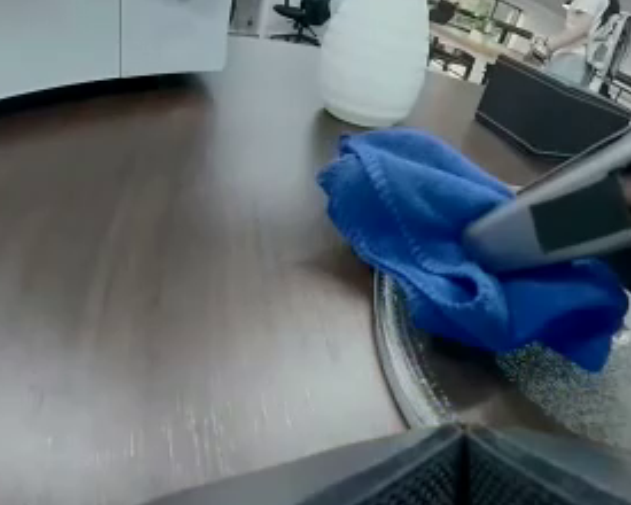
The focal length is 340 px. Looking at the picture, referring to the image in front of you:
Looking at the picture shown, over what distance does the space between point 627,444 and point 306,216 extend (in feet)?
0.673

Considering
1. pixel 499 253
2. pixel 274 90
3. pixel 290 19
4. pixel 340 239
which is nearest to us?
pixel 499 253

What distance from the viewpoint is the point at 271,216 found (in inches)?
8.02

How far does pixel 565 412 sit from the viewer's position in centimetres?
11.0

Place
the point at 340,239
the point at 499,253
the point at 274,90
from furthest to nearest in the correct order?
the point at 274,90, the point at 340,239, the point at 499,253

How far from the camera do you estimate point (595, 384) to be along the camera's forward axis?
0.388ft

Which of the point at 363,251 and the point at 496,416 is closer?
the point at 496,416

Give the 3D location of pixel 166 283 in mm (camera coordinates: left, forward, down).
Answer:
(66, 160, 13)

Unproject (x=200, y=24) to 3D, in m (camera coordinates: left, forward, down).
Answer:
(0.116, 0.298, -0.199)

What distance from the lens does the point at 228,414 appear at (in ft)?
0.391

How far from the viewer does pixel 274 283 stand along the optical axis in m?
0.166

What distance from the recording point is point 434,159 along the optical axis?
161 mm

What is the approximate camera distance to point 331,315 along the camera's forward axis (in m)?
0.154

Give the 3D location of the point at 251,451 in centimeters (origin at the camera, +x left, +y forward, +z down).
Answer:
(2.4, 11.0, 6.3)

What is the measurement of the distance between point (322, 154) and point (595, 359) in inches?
9.03

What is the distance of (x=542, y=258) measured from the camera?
0.108m

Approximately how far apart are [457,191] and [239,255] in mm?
107

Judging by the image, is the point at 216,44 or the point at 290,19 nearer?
the point at 216,44

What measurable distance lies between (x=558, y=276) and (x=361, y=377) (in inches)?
3.52

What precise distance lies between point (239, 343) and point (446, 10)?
478.9 centimetres

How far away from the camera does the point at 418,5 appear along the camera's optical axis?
259 millimetres

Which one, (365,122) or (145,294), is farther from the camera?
(365,122)

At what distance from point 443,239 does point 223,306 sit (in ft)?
0.322
